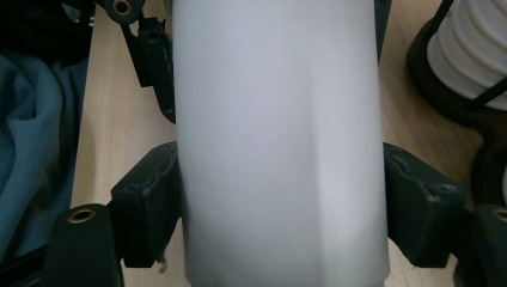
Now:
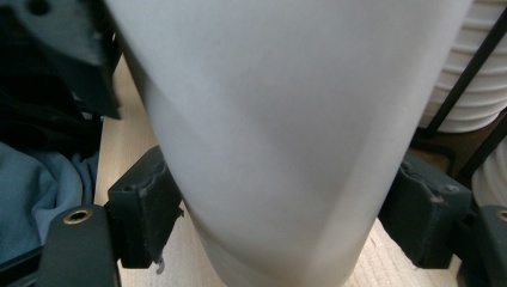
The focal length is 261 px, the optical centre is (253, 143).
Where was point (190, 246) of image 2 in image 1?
hidden
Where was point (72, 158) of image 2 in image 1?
[52, 66]
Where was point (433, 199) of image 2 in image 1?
moved
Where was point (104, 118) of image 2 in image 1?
[95, 21]
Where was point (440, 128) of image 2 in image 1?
[490, 103]
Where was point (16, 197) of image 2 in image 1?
out of view
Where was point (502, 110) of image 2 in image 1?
out of view
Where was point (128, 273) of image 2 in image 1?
hidden
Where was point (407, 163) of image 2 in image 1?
on the gripper
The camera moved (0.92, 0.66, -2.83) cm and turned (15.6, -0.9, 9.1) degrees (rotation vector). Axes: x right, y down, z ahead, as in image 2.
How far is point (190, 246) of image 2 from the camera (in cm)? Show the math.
Same point in image 1: hidden, so can't triangulate
Depth by eye ≈ 19.3 cm
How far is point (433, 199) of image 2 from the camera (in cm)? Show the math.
Same point in image 1: it moved, so can't triangulate
Depth by eye ≈ 6.7 cm
